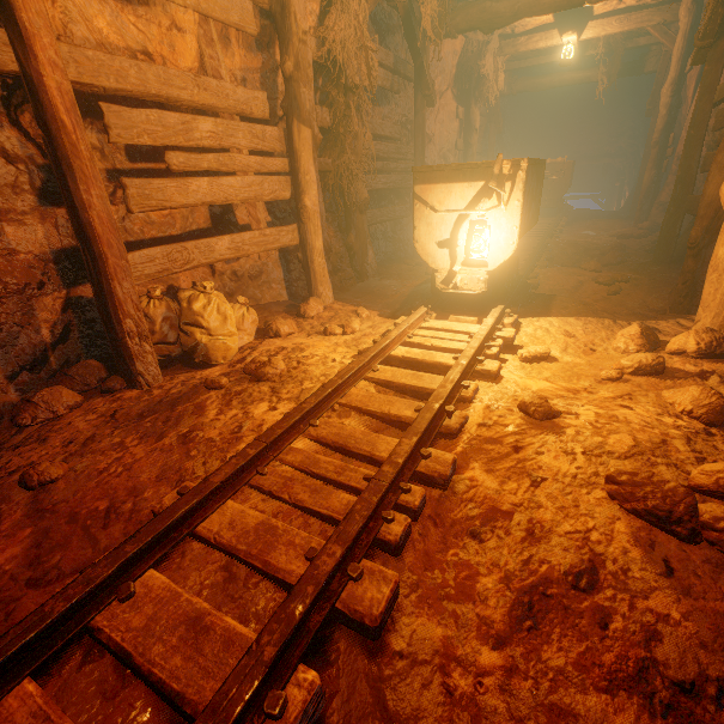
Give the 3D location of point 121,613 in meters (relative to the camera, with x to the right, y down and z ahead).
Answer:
(-0.84, 0.87, 1.33)

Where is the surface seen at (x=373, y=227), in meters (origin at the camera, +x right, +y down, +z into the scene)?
(0.23, -2.64, 7.55)

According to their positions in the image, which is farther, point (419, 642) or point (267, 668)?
point (419, 642)

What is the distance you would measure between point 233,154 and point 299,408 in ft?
9.53

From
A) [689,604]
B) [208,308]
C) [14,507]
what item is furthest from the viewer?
[208,308]

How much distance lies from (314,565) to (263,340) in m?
3.02

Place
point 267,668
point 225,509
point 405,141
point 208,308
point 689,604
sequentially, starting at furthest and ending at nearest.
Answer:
point 405,141 → point 208,308 → point 225,509 → point 689,604 → point 267,668

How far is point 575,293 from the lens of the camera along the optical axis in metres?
5.05

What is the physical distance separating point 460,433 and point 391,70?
6.65 metres

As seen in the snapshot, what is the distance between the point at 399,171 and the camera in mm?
7199

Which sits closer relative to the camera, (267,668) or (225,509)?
(267,668)

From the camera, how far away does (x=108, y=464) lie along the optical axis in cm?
227

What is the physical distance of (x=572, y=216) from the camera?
1357cm

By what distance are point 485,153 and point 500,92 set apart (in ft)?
8.53

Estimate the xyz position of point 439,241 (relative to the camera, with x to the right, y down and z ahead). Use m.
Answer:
(0.76, -1.19, 3.77)

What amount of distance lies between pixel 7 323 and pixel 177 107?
2.30m

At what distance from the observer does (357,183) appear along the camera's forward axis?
17.7ft

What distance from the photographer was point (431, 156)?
890 centimetres

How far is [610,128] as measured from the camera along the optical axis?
16.4 metres

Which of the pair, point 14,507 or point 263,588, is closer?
point 263,588

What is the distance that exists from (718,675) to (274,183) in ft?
15.8

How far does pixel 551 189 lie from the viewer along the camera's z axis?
10.7m

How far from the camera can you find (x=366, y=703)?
1.21 metres
